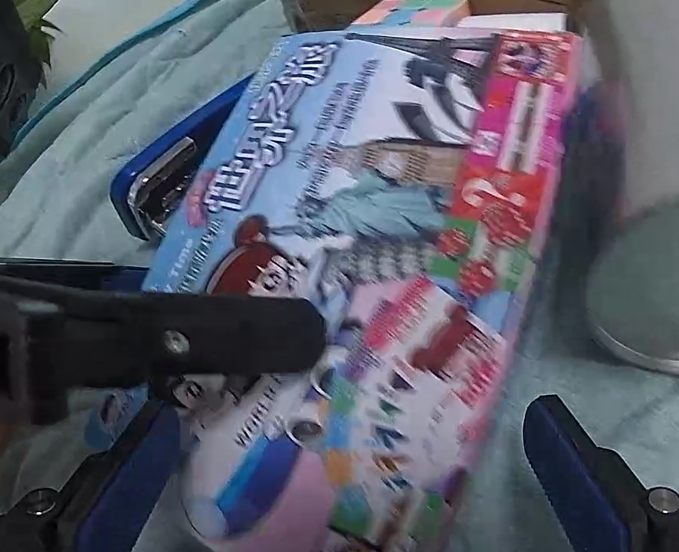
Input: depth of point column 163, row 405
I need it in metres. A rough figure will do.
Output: 0.10 metres.
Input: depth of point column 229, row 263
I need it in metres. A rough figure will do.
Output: 0.14 metres.
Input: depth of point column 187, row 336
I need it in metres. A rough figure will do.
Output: 0.09 metres.
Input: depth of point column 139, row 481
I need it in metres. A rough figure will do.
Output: 0.08 metres.
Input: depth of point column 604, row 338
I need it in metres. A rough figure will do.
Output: 0.11 metres.
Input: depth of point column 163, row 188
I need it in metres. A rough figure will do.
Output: 0.22 metres.
